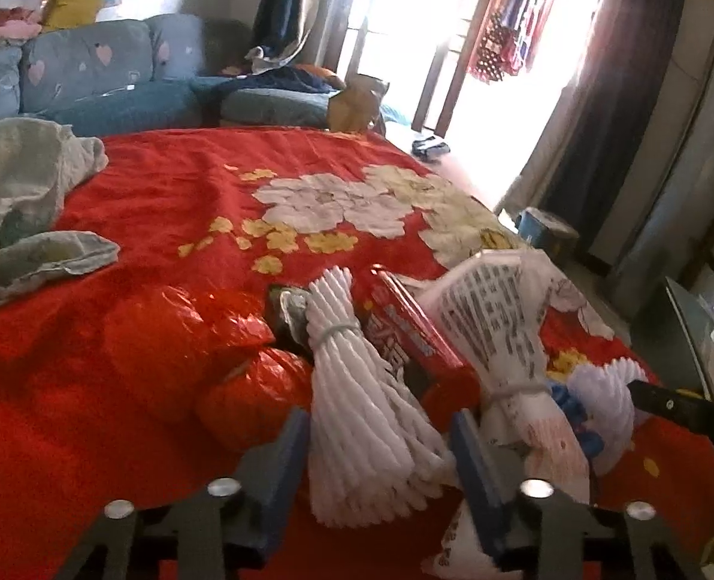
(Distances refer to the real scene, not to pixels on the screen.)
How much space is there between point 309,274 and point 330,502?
18.3 centimetres

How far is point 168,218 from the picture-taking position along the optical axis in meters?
0.284

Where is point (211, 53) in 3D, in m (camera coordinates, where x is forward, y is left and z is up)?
(2.242, 1.138, 1.842)

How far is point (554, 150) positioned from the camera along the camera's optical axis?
1.714 meters

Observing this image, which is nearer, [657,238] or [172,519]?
[172,519]

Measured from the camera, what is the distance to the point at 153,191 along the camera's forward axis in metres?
0.324

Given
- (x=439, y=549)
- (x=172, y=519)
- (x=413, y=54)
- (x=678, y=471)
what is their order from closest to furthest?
(x=172, y=519) → (x=439, y=549) → (x=678, y=471) → (x=413, y=54)

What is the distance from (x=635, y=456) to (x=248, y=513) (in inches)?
9.83

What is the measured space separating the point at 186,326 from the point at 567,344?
27.8 cm

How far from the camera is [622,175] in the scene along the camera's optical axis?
158.3 cm

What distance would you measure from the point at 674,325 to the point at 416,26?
7.855 feet

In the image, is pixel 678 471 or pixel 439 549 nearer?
pixel 439 549

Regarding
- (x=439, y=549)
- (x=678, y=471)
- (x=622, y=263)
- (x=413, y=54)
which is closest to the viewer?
(x=439, y=549)

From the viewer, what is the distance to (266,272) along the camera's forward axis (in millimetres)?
254

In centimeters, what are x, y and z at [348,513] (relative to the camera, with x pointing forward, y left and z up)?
(10.1, 0.4, -7.0)

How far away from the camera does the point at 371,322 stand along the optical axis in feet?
0.540

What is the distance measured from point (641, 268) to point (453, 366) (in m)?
1.957

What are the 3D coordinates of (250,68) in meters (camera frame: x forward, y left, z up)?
(2.203, 0.776, 1.592)

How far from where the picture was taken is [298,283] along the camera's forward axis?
0.253 m

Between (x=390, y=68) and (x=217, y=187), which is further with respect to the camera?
(x=390, y=68)

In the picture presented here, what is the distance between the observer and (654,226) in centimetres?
138.5

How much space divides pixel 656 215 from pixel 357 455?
2.011 metres

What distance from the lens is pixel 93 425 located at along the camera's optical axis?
131mm
